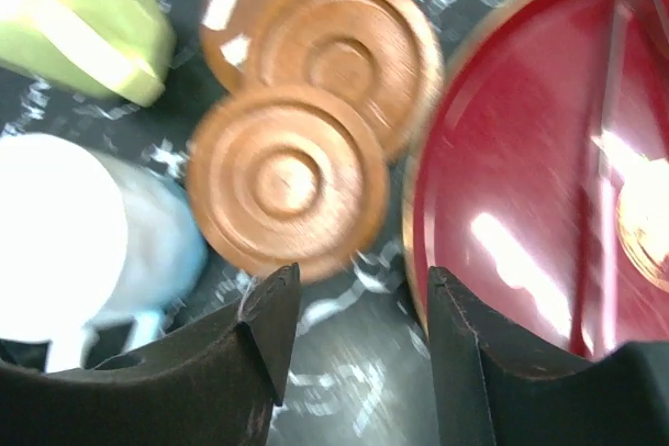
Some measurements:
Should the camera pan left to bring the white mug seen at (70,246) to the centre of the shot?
Yes
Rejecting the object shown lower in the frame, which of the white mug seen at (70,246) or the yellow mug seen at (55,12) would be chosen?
The yellow mug
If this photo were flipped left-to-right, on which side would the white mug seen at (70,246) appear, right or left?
Right
